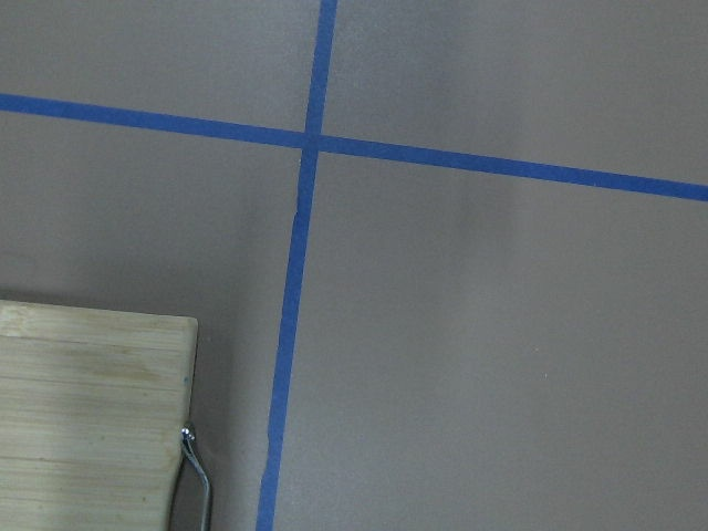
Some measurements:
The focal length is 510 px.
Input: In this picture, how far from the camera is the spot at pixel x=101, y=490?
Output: Approximately 11.4 inches.
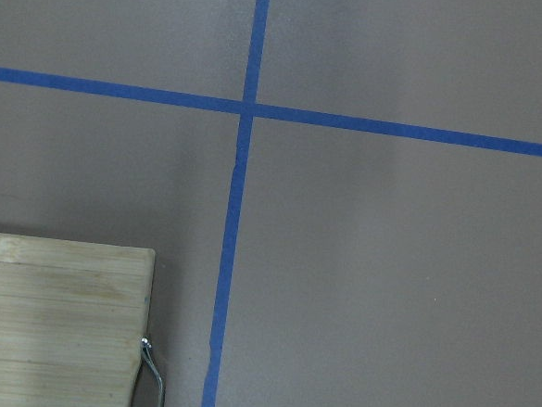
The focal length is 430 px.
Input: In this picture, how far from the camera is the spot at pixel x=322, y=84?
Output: Approximately 13.4 inches.
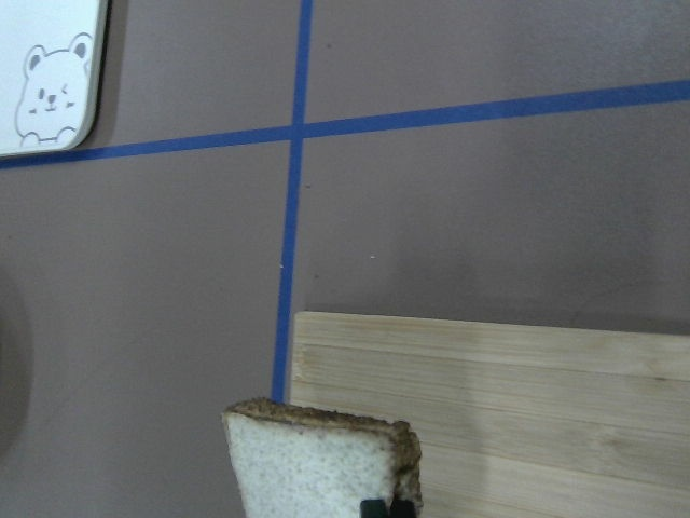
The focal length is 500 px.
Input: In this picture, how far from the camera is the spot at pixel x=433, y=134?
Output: Approximately 11.9 inches.
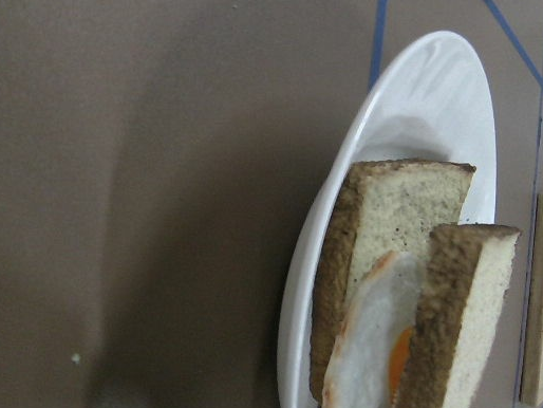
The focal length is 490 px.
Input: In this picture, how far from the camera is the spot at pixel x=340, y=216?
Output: Approximately 6.9 inches.
